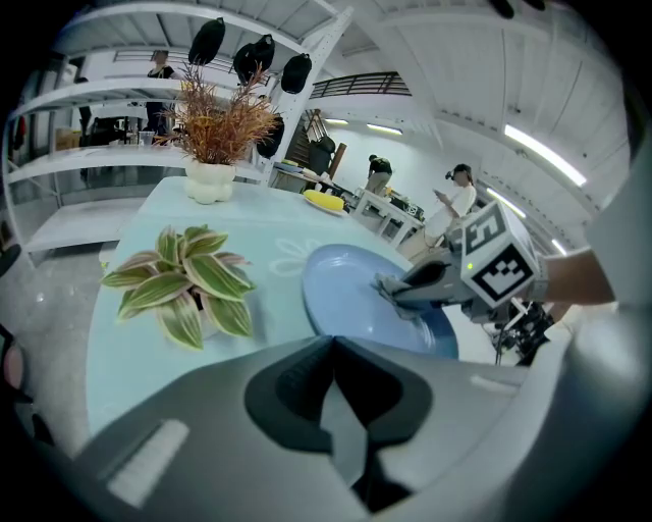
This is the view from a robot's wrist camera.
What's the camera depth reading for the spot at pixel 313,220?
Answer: Approximately 41.1cm
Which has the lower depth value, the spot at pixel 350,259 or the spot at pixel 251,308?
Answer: The spot at pixel 251,308
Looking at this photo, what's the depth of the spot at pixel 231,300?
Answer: Approximately 7.0cm
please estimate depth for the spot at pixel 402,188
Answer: Approximately 364.2cm
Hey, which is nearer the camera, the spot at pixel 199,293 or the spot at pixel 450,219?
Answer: The spot at pixel 199,293
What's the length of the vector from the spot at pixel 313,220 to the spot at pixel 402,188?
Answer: Approximately 420.7cm
